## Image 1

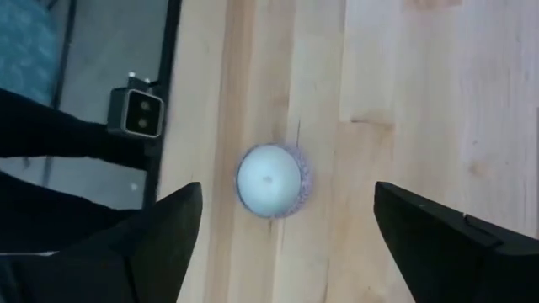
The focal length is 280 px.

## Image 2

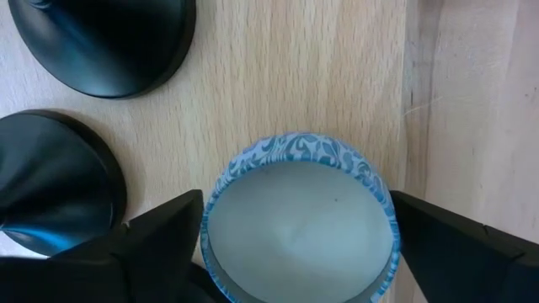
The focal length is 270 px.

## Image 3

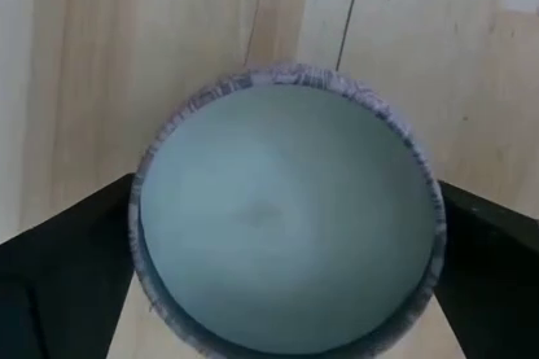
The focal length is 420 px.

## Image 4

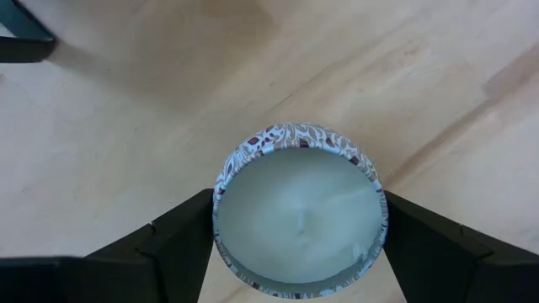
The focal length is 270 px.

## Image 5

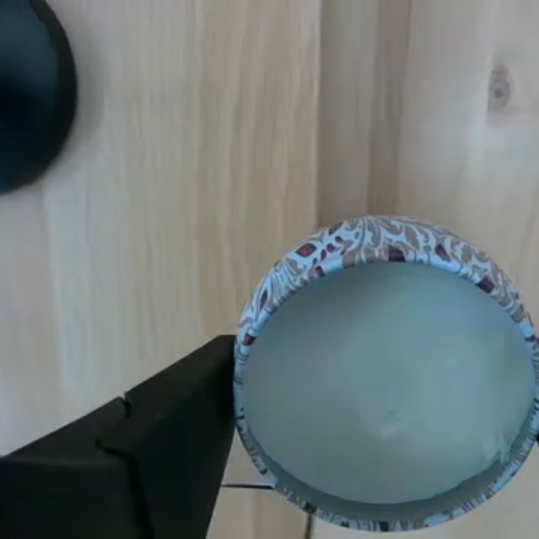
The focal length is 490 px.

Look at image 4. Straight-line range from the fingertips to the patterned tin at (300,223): 21 mm.
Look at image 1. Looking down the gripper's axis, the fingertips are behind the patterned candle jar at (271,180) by 98 mm.
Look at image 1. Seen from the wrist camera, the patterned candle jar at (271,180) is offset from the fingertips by 8 mm left.
